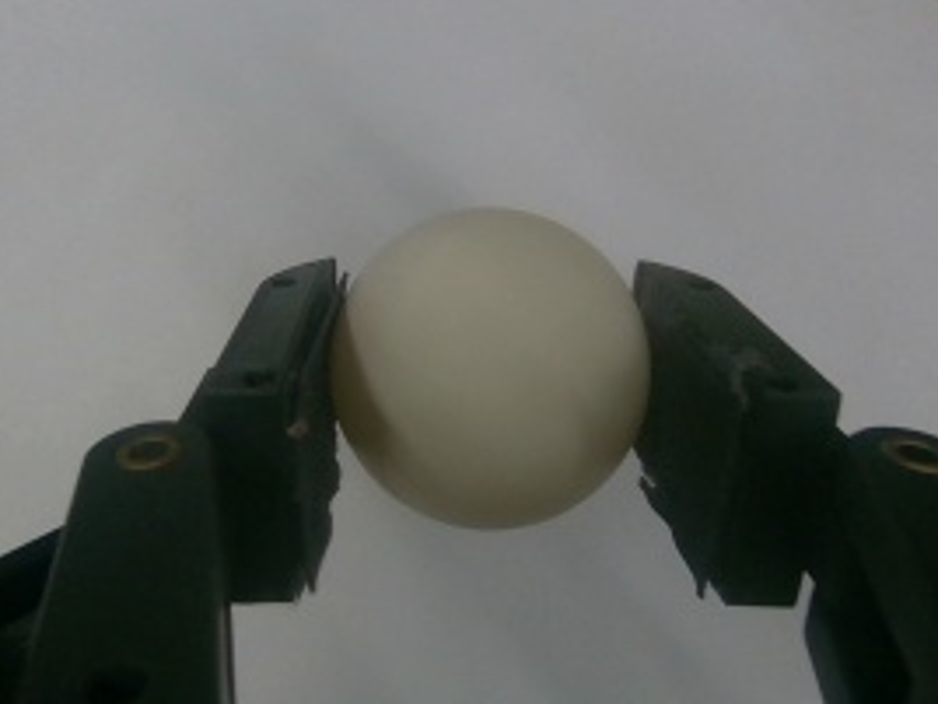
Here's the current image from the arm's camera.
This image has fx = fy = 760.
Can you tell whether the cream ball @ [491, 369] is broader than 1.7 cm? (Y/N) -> Y
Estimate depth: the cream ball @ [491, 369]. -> 3.3 in
